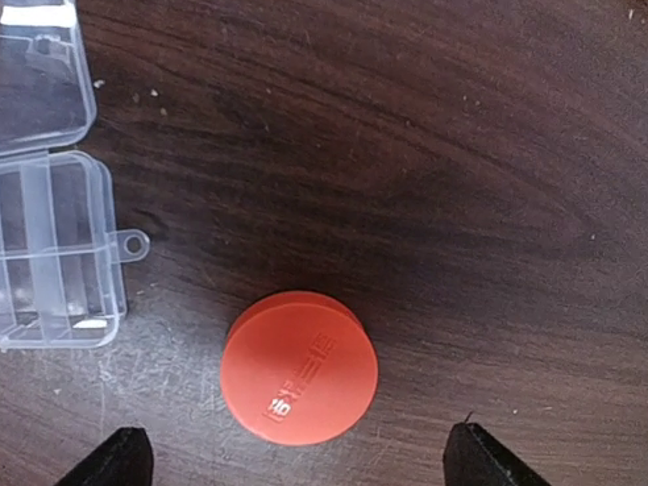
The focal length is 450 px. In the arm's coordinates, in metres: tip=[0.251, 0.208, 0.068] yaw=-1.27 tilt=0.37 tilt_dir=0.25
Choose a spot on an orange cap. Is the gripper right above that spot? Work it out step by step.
Orange cap: at (299, 361)
Spot straight below the gripper: (294, 382)
Offset right in the picture ≈ 0.002 m
Offset up in the picture ≈ 0.008 m
Picture right, in the arm's axes = (cos(yaw), sin(yaw)) = (cos(-1.27), sin(-1.27)) = (0.296, -0.955)
Picture up, in the arm's axes = (-sin(yaw), cos(yaw)) = (0.955, 0.296)
Move = offset right × picture right + offset up × picture up = 0.002 × (0.296, -0.955) + 0.008 × (0.955, 0.296) = (0.008, 0.000) m
Goal = tip + move = (0.251, 0.208) + (0.008, 0.000) = (0.259, 0.208) m
Length of the move = √(0.008² + 0.000²) = 0.008 m
Lined up (within 0.02 m)? 0.008 < 0.02, so yes
